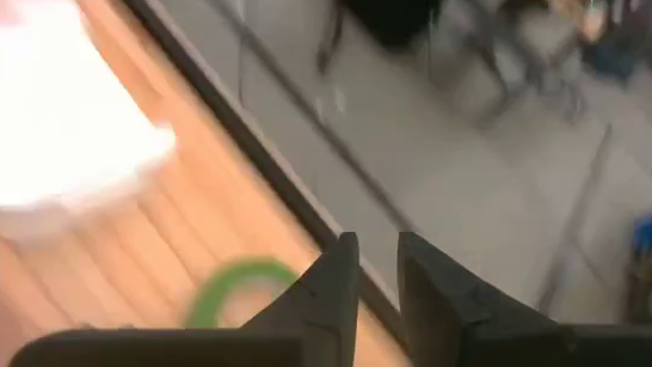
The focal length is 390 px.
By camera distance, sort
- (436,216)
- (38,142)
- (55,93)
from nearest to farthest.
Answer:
(38,142) < (55,93) < (436,216)

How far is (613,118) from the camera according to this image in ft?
12.384

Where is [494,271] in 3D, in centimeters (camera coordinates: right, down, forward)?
(88.8, 46.4, 199.1)

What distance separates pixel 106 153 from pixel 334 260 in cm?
35.0

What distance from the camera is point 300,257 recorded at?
417 millimetres

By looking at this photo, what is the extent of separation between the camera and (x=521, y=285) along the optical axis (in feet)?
6.704

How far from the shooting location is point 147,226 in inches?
14.07

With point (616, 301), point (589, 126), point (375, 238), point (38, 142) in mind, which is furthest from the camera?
point (589, 126)

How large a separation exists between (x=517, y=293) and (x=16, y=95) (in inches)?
86.09

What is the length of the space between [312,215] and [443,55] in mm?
2761

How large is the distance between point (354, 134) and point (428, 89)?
0.867 m

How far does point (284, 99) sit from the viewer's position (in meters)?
1.831

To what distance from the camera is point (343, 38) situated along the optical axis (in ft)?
7.598

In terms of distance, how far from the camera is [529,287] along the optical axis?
6.794ft

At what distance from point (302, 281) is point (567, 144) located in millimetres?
3775

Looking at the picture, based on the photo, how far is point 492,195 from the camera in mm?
2319

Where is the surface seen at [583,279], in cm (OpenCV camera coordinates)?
(163.2, 60.6, 236.4)

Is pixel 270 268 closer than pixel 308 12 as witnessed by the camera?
Yes

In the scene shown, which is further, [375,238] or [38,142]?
[375,238]

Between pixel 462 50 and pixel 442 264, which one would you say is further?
pixel 462 50

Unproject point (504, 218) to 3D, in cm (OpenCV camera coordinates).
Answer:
(106.9, 20.7, 226.6)

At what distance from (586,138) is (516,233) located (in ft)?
6.353

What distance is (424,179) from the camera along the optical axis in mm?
2075
